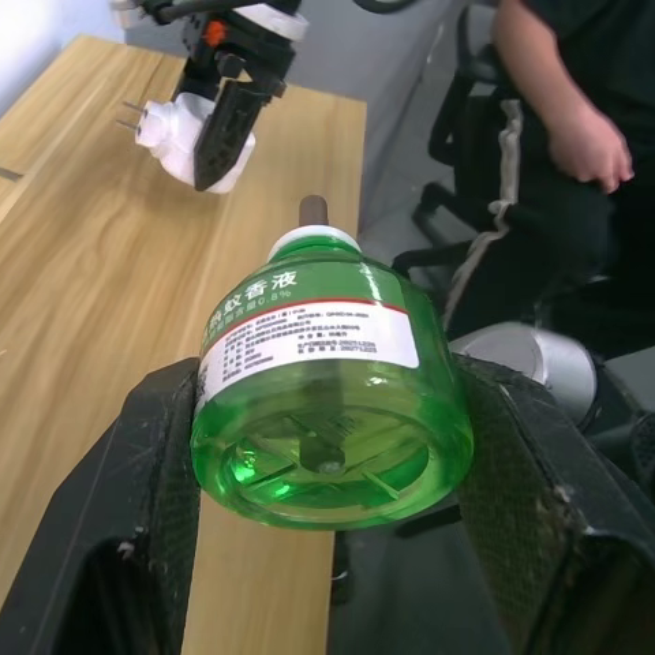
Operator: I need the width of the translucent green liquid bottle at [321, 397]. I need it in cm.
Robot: 4.8 centimeters
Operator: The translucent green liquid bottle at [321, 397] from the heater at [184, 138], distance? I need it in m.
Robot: 0.294 meters
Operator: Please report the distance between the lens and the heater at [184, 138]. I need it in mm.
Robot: 330 millimeters
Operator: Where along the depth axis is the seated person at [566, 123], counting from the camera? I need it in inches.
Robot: 32.6 inches
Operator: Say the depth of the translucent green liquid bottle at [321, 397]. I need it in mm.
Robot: 70 millimeters
